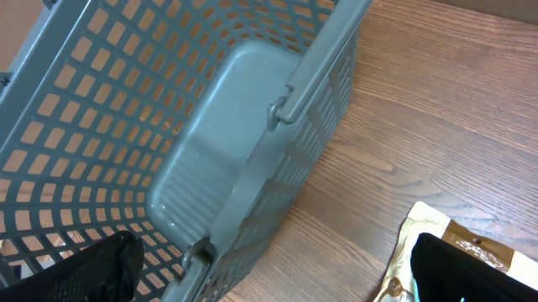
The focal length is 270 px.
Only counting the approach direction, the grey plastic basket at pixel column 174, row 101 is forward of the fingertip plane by 35cm.
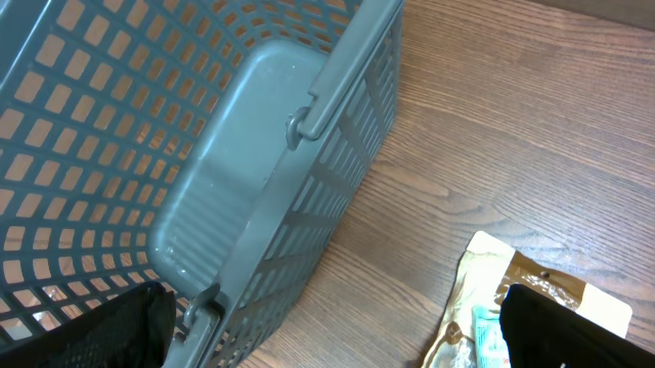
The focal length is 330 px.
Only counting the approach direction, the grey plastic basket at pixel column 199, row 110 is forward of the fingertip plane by 37cm.
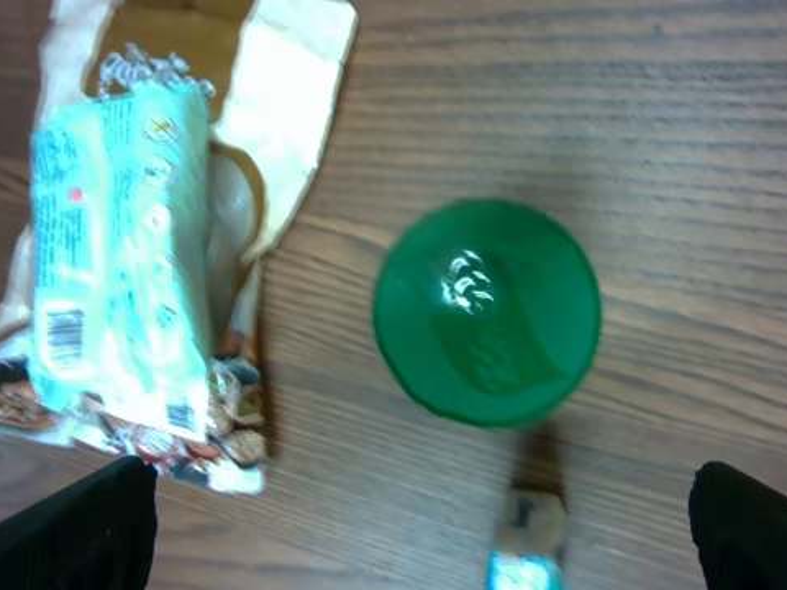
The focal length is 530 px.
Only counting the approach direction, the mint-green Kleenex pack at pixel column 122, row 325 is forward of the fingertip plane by 10cm.
